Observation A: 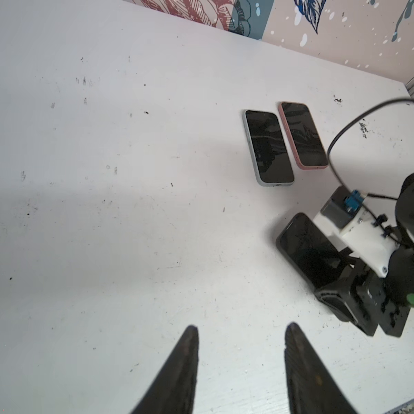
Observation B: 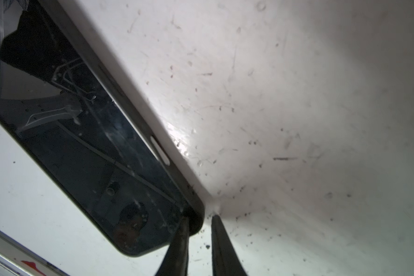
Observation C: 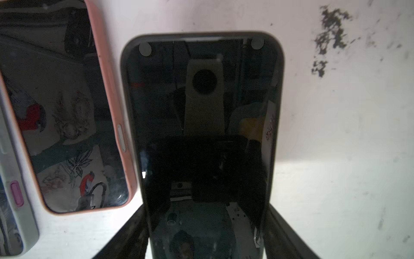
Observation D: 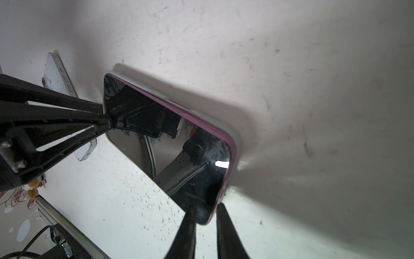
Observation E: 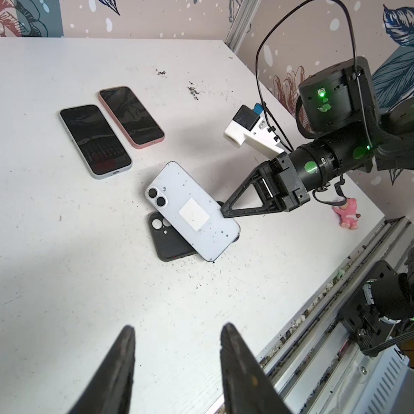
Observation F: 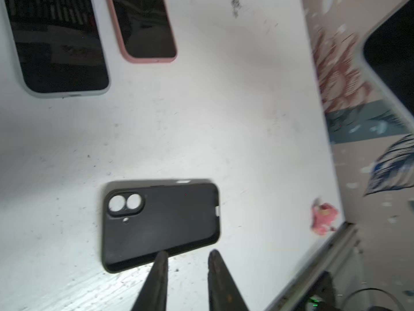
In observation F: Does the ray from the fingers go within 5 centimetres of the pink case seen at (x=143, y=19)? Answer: No.
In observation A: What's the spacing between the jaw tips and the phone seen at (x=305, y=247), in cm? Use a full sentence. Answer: The gap between the jaw tips and the phone seen at (x=305, y=247) is about 27.1 centimetres.
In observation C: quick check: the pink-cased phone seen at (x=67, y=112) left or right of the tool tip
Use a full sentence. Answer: For alignment with the pink-cased phone seen at (x=67, y=112), the direction of travel is left.
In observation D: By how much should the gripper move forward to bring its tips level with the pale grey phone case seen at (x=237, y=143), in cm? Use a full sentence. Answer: The forward offset of the pale grey phone case seen at (x=237, y=143) from the gripper's fingertips along the tool axis is 2.0 centimetres.
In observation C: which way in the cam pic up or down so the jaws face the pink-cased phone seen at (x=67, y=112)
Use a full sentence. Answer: In the camera picture, the vertical way to aim at the pink-cased phone seen at (x=67, y=112) is up.
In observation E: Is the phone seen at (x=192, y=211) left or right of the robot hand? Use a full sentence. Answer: Compared with the jaws, the phone seen at (x=192, y=211) is off to the right.
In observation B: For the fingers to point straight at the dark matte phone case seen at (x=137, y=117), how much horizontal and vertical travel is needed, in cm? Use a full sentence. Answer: To aim the arm at the dark matte phone case seen at (x=137, y=117), jog it 3.3 centimetres left and 5.7 centimetres up.
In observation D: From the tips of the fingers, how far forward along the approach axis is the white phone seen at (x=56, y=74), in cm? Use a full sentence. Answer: The gripper's remaining advance to be level with the white phone seen at (x=56, y=74) is 15.7 centimetres.
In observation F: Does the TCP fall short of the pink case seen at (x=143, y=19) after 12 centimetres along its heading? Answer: Yes.
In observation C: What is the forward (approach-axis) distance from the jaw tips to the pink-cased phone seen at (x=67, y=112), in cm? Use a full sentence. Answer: For the fingertips to be even with the pink-cased phone seen at (x=67, y=112), the arm must advance 4.0 centimetres.
